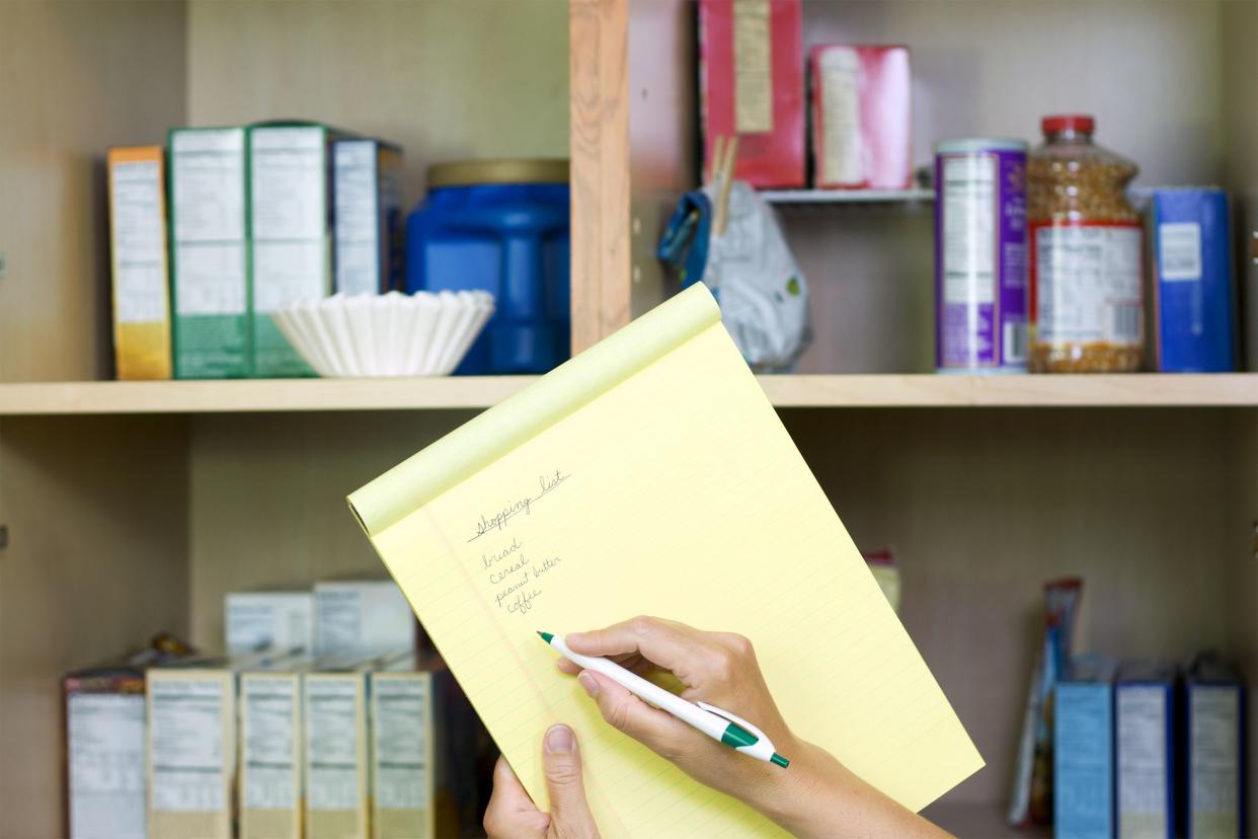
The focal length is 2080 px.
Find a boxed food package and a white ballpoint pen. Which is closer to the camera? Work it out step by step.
Boxed food package: at (287, 233), depth ≈ 155.5 cm
White ballpoint pen: at (681, 707), depth ≈ 109.5 cm
Compare the depths: 109.5 < 155.5
Answer: white ballpoint pen
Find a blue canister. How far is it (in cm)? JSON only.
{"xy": [499, 255], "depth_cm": 160.2}
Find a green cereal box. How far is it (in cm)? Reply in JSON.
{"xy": [209, 253], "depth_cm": 156.3}
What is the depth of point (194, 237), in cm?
156.3
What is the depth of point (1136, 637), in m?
1.674
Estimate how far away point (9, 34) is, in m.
1.468
